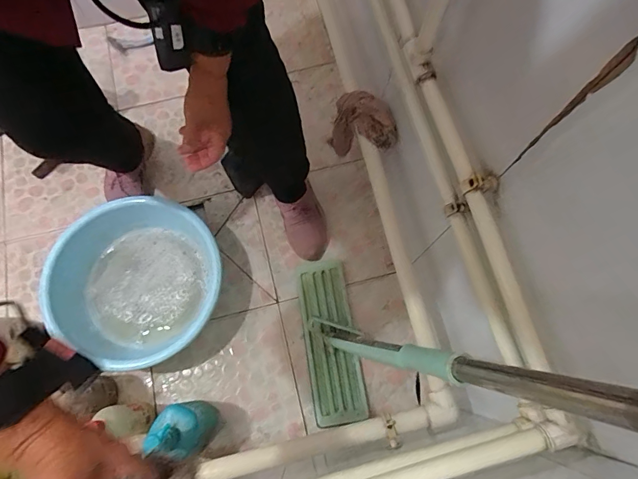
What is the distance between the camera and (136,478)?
309 mm

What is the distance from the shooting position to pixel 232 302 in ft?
3.037

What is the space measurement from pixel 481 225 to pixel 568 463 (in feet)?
0.806

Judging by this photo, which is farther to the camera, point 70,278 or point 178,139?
point 178,139

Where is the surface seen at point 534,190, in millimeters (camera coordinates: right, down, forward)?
(214, -49, 401)

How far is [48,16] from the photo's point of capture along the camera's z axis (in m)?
0.432

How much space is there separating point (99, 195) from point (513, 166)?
37.36 inches

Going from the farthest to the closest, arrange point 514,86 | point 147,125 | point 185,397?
1. point 147,125
2. point 185,397
3. point 514,86

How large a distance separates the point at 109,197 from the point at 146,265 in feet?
0.595

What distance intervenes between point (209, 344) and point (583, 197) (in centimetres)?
77.0

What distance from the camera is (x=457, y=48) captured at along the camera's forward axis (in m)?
0.478

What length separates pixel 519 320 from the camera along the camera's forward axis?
0.424 meters

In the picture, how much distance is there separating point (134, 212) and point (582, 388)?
0.879 meters

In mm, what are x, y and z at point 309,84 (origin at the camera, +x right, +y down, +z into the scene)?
(-25, -394, 1023)

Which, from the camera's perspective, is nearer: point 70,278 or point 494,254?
point 494,254

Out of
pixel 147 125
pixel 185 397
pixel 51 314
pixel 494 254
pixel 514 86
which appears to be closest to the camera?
pixel 514 86

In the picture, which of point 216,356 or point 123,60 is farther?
point 123,60

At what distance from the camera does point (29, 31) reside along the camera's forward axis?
17.01 inches

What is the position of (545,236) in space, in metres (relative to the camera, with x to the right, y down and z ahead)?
(0.224, -0.003, 0.400)

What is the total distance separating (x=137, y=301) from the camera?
89.7cm

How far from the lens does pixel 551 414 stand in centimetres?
40.0

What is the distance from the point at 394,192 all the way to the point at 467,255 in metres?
0.293

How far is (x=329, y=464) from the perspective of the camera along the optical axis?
80.9 cm
